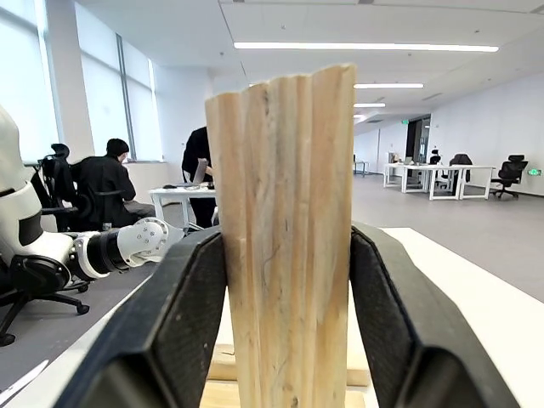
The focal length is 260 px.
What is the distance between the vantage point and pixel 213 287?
79mm

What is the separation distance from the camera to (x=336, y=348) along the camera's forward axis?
8.5cm

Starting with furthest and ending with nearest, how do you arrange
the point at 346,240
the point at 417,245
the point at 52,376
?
the point at 417,245, the point at 52,376, the point at 346,240

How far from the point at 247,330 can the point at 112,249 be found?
0.351 meters

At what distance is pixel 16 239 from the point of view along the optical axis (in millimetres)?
321

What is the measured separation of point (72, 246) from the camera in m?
0.369

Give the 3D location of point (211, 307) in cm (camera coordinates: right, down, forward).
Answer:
(-2.1, 2.7, 7.7)

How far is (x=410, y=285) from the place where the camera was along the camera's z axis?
59 millimetres

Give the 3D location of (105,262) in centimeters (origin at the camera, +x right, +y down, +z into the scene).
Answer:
(-25.1, 6.6, 36.9)

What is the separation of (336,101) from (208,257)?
0.058 meters

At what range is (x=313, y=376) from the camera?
0.087m

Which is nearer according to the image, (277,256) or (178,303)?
(178,303)

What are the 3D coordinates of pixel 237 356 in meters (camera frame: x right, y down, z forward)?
(-0.016, 0.052, 0.095)

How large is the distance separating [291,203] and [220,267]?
3.2cm

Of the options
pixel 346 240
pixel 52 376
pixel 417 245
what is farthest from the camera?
pixel 417 245

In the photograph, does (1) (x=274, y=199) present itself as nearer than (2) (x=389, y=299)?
No

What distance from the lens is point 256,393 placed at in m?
0.094

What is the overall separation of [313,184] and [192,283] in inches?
1.69

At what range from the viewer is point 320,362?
8.6 cm

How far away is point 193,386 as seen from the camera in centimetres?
6.3

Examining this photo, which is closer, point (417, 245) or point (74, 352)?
point (74, 352)

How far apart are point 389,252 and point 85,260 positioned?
427 millimetres

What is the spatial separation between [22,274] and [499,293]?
70.0cm
